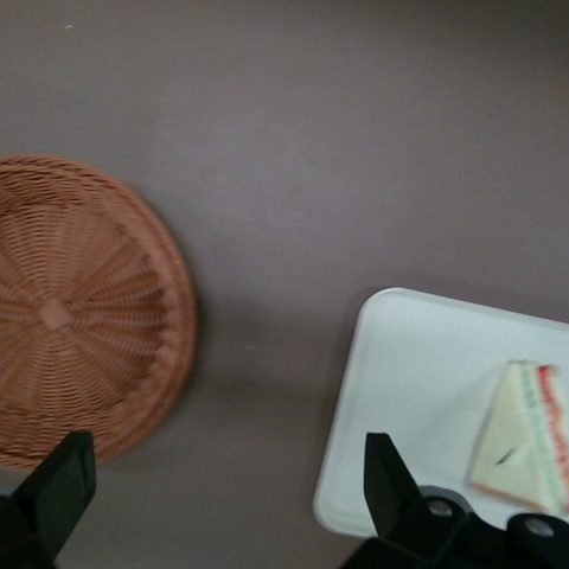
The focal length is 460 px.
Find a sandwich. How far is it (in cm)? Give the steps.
Position in the image: (525, 438)
Endpoints: (523, 504), (555, 380)
Size in the image = sqrt((555 - 523)**2 + (504 - 380)**2) = 128 px
True size ~ 13.0 cm
Depth = focal length * true size / size in the image = 460 * 13.0 / 128 = 46.7 cm
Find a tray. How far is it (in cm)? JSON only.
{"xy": [408, 379], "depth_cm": 46.7}
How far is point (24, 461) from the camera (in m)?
0.43
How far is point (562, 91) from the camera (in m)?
0.44
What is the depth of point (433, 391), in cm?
46.8
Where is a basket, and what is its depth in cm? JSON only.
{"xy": [39, 308], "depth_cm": 45.3}
